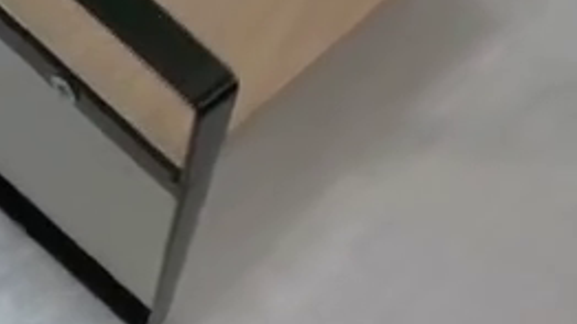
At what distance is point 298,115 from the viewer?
36.0 cm

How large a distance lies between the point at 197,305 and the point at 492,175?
172mm

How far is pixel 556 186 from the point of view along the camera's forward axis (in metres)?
0.38

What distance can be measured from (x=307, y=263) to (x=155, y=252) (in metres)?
0.07

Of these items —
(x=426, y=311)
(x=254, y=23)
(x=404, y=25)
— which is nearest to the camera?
(x=254, y=23)

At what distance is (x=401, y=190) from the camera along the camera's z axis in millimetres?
355

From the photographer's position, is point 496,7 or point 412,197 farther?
point 496,7

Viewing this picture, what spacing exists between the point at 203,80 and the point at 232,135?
36 mm

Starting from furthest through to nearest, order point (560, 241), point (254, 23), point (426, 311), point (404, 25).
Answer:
point (404, 25)
point (560, 241)
point (426, 311)
point (254, 23)

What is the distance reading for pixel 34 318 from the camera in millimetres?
281

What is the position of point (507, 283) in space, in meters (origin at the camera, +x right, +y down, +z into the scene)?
(0.110, 0.060, 0.346)

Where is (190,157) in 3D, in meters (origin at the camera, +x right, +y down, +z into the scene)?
(-0.019, 0.000, 0.146)

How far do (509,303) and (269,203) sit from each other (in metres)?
0.13

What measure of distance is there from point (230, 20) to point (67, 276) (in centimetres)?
15.6

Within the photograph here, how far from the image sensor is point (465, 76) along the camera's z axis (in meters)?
0.40

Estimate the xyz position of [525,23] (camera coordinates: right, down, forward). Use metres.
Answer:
(0.143, -0.083, 0.433)

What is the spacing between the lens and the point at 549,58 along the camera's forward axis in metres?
0.43

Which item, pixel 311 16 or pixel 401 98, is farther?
pixel 401 98

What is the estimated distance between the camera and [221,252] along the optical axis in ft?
1.04

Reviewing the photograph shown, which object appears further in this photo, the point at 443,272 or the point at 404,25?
the point at 404,25

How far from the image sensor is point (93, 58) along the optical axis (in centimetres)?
16.6

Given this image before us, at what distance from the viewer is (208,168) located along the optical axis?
6.35 inches
